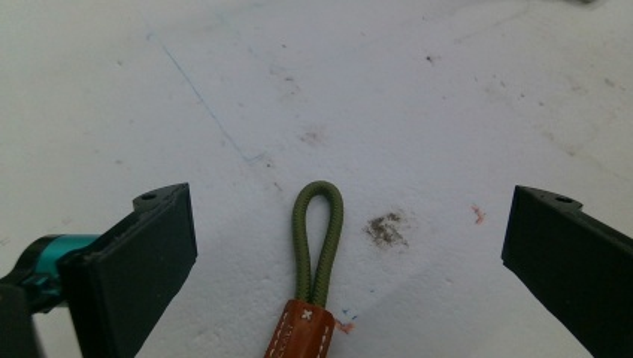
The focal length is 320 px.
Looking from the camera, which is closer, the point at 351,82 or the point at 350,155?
the point at 350,155

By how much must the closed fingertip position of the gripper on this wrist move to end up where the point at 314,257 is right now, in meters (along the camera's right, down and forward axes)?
(-0.011, 0.033, 0.048)

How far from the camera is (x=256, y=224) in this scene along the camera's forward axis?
0.549 ft

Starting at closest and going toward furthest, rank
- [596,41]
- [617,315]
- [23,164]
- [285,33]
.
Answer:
[617,315] → [23,164] → [285,33] → [596,41]

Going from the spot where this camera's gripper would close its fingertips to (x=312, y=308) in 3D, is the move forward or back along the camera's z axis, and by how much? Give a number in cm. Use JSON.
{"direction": "forward", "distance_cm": 2.2}

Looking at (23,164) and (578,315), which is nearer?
(578,315)

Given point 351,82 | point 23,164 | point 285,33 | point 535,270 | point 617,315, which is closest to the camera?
point 617,315

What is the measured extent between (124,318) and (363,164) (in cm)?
15.2

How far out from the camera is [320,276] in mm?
150

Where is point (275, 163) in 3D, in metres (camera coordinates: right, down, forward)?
(-0.023, -0.009, 0.189)

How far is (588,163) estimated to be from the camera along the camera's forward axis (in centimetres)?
20.9

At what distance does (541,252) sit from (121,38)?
0.943 ft

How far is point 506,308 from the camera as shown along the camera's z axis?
6.05 inches

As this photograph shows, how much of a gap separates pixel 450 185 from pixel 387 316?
0.285ft

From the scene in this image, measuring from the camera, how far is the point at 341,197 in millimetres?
176

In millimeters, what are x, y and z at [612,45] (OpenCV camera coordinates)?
(267, -119, 289)

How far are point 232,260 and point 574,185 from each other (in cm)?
20.7

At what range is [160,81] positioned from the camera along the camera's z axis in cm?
22.0

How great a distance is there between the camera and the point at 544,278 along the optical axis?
0.082 meters

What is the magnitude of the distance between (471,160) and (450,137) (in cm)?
2.0

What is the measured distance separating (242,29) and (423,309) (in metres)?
0.239

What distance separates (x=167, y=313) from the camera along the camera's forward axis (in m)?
0.140

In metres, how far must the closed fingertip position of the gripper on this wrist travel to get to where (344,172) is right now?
0.078

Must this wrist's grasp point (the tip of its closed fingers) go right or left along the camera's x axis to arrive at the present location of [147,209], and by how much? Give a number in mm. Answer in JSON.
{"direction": "left", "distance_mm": 50}

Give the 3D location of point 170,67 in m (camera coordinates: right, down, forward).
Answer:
(-0.102, -0.078, 0.228)

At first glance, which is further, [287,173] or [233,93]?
[233,93]

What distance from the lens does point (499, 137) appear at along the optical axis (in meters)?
0.215
